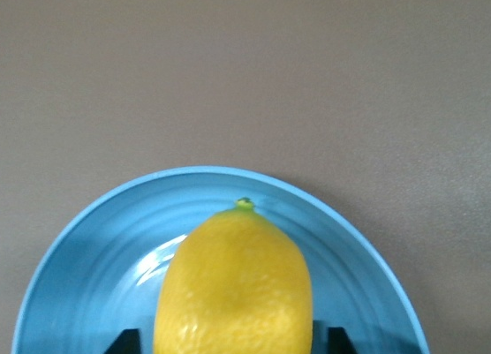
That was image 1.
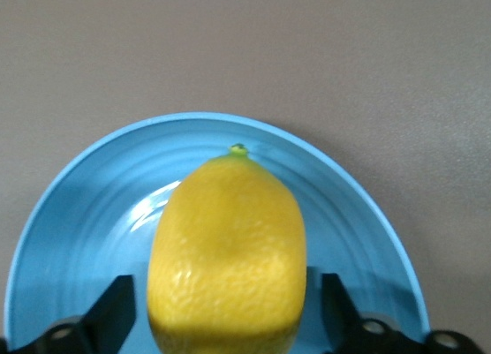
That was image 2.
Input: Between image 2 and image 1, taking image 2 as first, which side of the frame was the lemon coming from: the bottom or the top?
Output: the top
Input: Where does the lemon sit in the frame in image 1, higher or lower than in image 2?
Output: lower
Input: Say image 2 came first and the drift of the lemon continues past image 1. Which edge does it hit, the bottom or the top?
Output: the bottom
